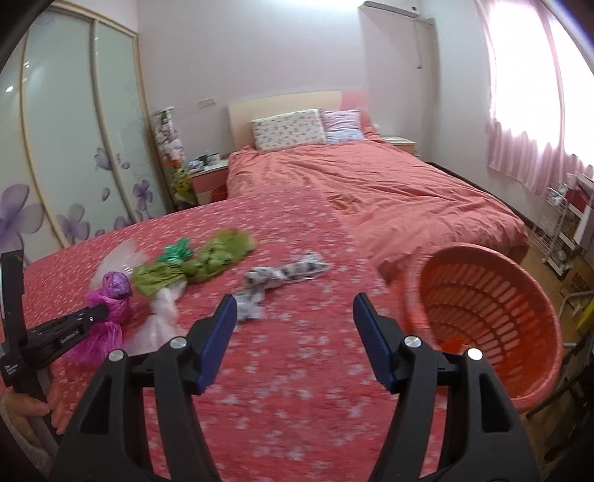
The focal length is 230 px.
From the viewpoint of this photo, the pink bed at (x=390, y=186) is 3.8 ft away.
From the viewpoint of this photo, the spot at pixel (x=397, y=83) is 7.0 ft away.
From the viewpoint of this photo, the spot at pixel (x=359, y=74) is 6.7 ft away.
From the viewpoint of this photo, the spot at pixel (x=268, y=312) is 0.8 ft away.
From the viewpoint of this photo, the spot at pixel (x=197, y=335) is 0.3 ft away.
